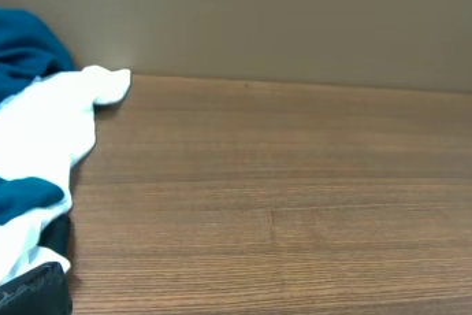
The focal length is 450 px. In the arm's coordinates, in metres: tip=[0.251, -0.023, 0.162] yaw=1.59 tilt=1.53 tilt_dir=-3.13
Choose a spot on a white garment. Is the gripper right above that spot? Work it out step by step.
White garment: at (36, 133)
Spot straight below the gripper: below the image
Gap right in the image ≈ -0.213 m
Gap up in the image ≈ 0.288 m
Image right, in the arm's axes = (cos(yaw), sin(yaw)) = (cos(1.59), sin(1.59)) = (-0.019, 1.000)
Image up, in the arm's axes = (-sin(yaw), cos(yaw)) = (-1.000, -0.019)
Move = gap right × image right + gap up × image up = -0.213 × (-0.019, 1.000) + 0.288 × (-1.000, -0.019) = (-0.284, -0.218) m
Target = tip + move = (0.251, -0.023) + (-0.284, -0.218) = (-0.033, -0.241) m
Distance to move = √((-0.284)² + (-0.218)²) = 0.358 m
Lined up (within 0.02 m)? 0.358 ≥ 0.02, so no
